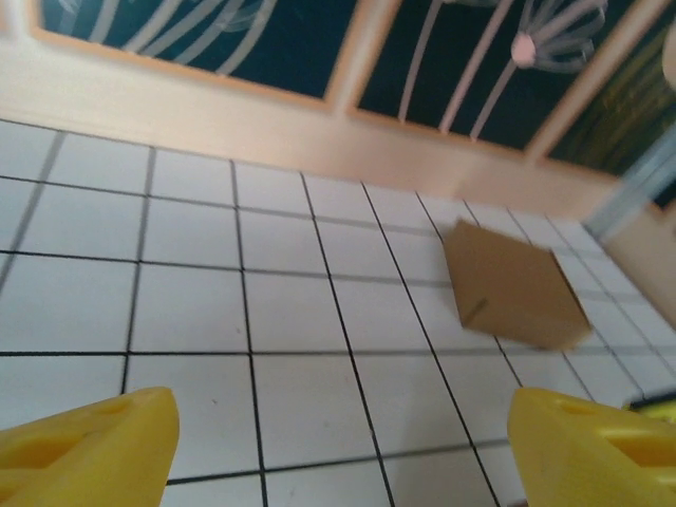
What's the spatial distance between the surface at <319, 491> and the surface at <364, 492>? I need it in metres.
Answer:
0.037 metres
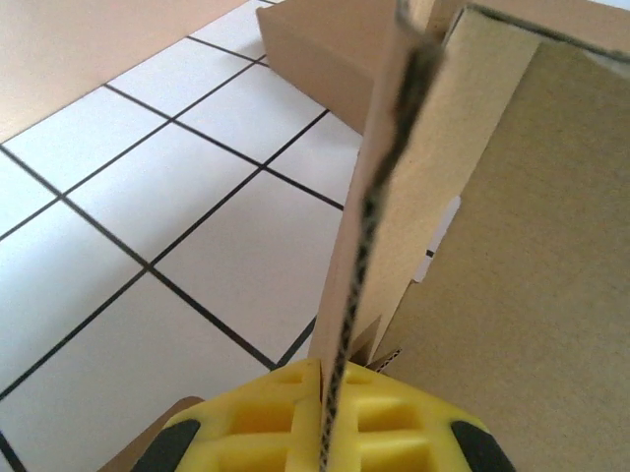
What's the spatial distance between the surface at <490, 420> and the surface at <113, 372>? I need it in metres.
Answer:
0.169 metres
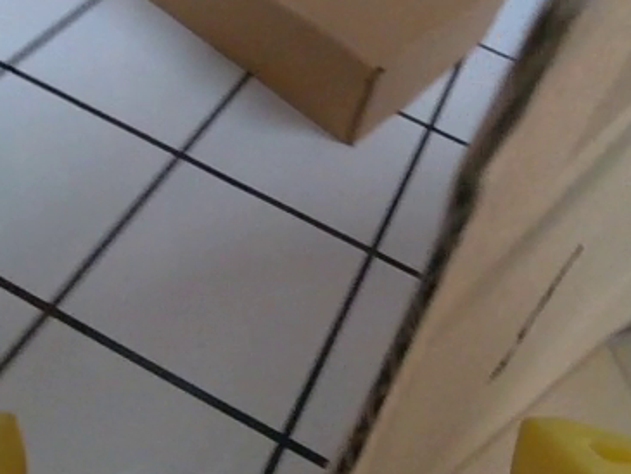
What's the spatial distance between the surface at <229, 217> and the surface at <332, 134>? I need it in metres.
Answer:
0.081 metres
